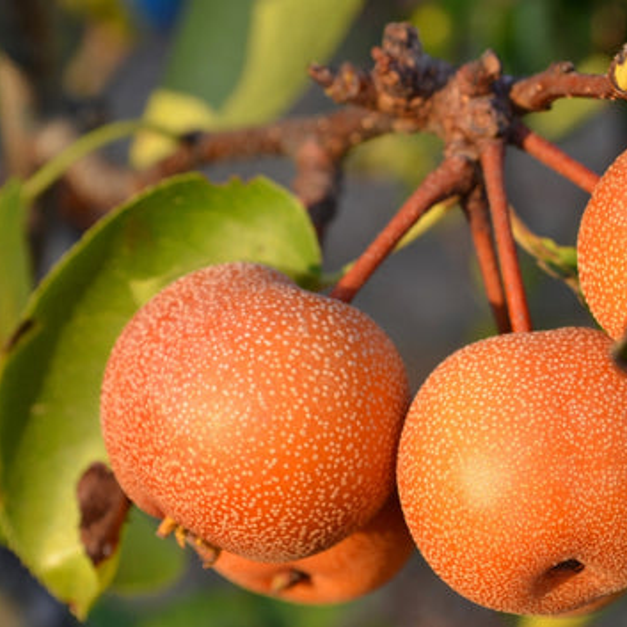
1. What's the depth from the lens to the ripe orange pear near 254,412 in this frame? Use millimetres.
It's about 314 millimetres away.
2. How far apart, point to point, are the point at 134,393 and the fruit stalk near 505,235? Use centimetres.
That's roughly 9.5 centimetres.
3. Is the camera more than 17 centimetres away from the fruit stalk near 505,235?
yes
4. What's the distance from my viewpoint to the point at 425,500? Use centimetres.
31.6 centimetres or so.
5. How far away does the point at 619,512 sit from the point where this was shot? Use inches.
12.1 inches, roughly.
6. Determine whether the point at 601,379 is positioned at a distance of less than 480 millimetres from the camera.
yes
